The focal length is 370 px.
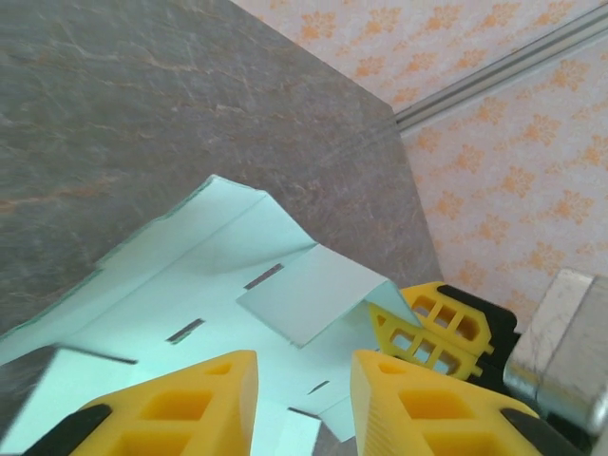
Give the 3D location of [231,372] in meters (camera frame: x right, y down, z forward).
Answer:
(-0.014, 0.030, 0.077)

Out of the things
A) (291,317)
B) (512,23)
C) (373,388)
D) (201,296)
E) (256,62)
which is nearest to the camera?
(373,388)

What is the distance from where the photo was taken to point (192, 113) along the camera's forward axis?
320 mm

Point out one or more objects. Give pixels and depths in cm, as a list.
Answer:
- sheet [190, 275]: 14.5 cm
- patterned wall [513, 190]: 65.8 cm

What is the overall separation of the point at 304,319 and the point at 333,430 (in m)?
0.24

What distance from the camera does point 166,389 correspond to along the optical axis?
7.1 cm

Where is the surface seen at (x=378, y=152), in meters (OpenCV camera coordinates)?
(0.131, -0.127, 0.619)

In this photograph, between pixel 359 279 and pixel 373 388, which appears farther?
pixel 359 279

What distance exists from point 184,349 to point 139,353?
0.069 feet

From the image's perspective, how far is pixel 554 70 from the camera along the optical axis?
0.63 metres

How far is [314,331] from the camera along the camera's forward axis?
0.12m

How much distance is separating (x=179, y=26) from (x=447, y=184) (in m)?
0.57

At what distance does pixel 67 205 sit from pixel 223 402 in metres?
0.20

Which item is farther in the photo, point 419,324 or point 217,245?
point 419,324

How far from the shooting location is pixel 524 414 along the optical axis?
0.201ft

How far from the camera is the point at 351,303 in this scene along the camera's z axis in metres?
0.13

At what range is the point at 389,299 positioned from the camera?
17.0 cm

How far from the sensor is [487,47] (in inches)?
24.39
